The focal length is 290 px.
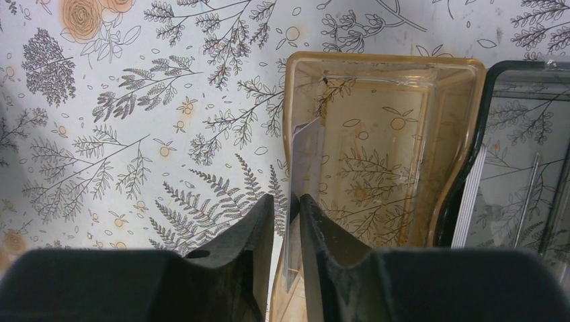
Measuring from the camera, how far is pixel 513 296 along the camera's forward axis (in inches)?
1.17

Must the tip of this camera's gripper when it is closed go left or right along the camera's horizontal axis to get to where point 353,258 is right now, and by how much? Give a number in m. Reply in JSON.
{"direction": "right", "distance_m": 0.017}

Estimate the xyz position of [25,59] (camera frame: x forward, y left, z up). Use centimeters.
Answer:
(25.1, 23.0, 9.2)

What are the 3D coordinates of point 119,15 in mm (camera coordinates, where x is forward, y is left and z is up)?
(219, 128, 113)

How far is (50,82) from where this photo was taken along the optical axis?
0.249 meters

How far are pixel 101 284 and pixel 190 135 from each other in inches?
7.99

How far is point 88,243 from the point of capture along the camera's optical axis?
10.87 inches

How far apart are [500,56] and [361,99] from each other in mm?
79

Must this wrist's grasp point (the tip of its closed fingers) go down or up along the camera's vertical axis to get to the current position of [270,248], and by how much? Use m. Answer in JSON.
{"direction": "down", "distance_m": 0.018}

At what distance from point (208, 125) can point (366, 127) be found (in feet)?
0.375

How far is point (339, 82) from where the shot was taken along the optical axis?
7.33 inches

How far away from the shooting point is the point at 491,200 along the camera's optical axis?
0.177 m

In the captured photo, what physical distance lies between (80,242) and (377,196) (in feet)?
0.919

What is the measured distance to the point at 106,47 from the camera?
22.7 centimetres

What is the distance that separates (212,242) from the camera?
86mm

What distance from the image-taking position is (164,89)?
0.221m

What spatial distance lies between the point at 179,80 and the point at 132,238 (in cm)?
14.9

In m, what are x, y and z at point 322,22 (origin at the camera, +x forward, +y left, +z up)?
(0.182, -0.022, 0.090)

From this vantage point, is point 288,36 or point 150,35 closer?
point 288,36

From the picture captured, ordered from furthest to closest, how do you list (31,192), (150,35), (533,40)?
(31,192) > (150,35) > (533,40)

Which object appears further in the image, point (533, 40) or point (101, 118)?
point (101, 118)

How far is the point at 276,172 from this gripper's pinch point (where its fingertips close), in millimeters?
63

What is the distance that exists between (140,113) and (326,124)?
0.149 metres

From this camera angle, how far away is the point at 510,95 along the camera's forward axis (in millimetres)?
163

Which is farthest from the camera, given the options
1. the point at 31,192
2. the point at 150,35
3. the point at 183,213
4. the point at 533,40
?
the point at 31,192

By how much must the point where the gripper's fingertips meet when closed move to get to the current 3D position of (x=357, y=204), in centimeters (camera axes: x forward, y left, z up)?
(5.0, -4.9, -1.0)

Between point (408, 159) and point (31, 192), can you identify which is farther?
point (31, 192)
